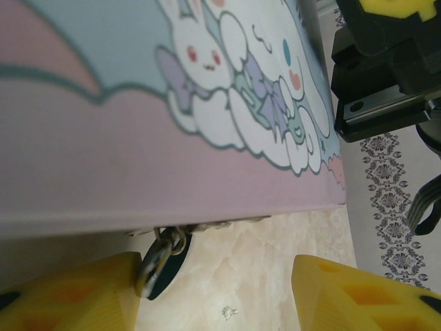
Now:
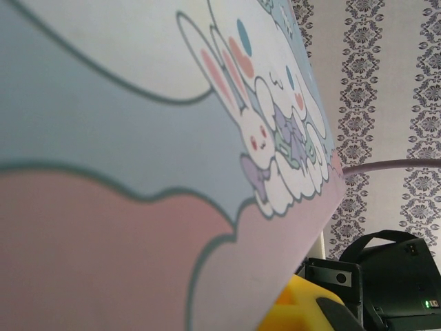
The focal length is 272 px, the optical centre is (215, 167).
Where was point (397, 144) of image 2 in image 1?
out of view
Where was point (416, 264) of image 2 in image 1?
out of view
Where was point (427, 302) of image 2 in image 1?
out of view
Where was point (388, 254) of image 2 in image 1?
out of view
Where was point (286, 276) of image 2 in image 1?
moved
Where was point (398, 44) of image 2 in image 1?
out of view
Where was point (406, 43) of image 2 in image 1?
out of view
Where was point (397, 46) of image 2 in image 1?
out of view
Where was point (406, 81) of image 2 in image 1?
out of view
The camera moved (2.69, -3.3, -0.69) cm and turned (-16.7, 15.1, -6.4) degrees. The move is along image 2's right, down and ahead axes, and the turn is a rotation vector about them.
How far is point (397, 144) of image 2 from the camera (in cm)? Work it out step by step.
Same point in image 1: out of view, so can't triangulate
Estimated depth ≈ 55.4 cm
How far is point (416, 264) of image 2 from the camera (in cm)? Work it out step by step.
Same point in image 1: out of view, so can't triangulate
Estimated depth ≈ 20.4 cm
